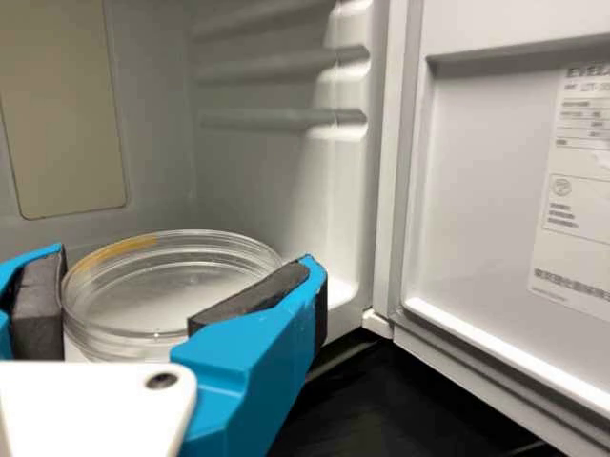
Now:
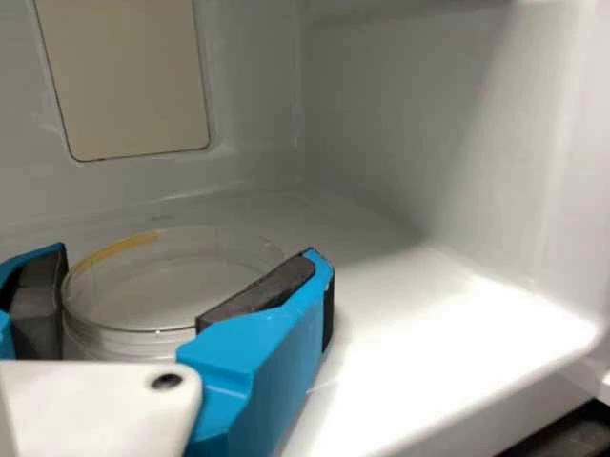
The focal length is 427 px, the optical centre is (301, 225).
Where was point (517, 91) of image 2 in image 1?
[315, 175]
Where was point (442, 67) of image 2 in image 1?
[282, 160]
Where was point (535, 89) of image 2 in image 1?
[322, 175]
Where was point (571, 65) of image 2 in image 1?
[333, 164]
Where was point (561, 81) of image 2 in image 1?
[331, 171]
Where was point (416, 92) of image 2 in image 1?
[271, 173]
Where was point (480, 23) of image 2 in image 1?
[297, 140]
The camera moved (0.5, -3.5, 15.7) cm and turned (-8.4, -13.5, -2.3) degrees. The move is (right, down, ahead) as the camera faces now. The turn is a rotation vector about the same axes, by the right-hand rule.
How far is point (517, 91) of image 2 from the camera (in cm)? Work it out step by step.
In image 1: (315, 175)
Lens distortion: small
Corrected for the turn = (315, 175) rotated by (8.4, 13.5, 2.3) degrees = (424, 109)
Parallax in x = 424 − 517 = -93 px
Pixels from centre = 424 − 301 = 123 px
Depth = (focal length × move right − pixels from centre × move ahead) / parallax = (427 × 0.5 − 123 × 15.7) / (-93) = (213.5 − 1931.1) / (-93) = -1717.6 / (-93) = 18.5 cm
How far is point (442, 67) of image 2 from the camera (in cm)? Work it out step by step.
In image 1: (282, 160)
Lens distortion: small
Corrected for the turn = (282, 160) rotated by (8.4, 13.5, 2.3) degrees = (389, 93)
Parallax in x = 389 − 442 = -53 px
Pixels from centre = 389 − 301 = 88 px
Depth = (focal length × move right − pixels from centre × move ahead) / parallax = (427 × 0.5 − 88 × 15.7) / (-53) = (213.5 − 1381.6) / (-53) = -1168.1 / (-53) = 22.0 cm
